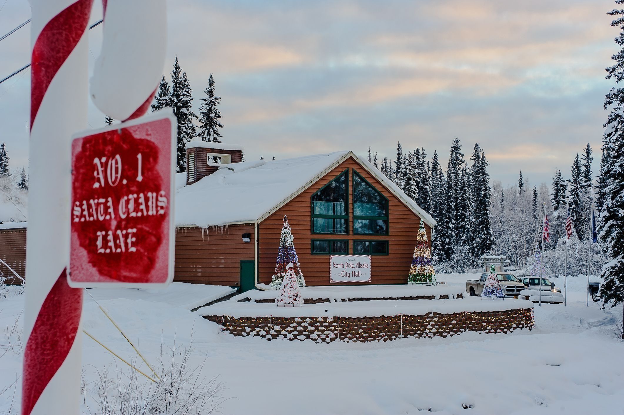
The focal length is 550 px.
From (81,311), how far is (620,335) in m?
20.7

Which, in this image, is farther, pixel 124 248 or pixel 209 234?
pixel 209 234

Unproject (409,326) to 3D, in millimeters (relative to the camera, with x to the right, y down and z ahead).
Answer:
(2928, 3572, 16562)

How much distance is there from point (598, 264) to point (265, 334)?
3842cm

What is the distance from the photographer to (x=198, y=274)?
21.8 m

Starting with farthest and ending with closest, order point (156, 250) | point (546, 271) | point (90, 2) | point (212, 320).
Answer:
point (546, 271)
point (212, 320)
point (90, 2)
point (156, 250)

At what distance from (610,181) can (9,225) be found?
26.3 meters

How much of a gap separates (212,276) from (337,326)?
24.0 ft

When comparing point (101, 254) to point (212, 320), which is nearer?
point (101, 254)

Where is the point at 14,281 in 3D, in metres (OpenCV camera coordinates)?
(-14.30, 3.56, 26.55)

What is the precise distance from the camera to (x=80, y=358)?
2.16 meters

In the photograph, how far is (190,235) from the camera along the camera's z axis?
2216 cm

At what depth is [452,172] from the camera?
64438 millimetres

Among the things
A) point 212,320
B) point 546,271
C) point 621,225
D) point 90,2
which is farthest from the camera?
point 546,271

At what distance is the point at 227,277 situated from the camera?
20422mm

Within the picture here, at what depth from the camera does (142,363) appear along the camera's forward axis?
921 cm

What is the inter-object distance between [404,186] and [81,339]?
2314 inches

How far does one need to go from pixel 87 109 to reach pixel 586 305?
28561 millimetres

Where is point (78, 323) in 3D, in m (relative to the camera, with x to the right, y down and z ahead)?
(-0.90, 0.45, 2.12)

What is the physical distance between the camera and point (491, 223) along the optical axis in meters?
72.8

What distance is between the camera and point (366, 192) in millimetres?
22484

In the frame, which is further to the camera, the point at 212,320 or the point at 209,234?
the point at 209,234

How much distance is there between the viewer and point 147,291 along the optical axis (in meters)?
22.2
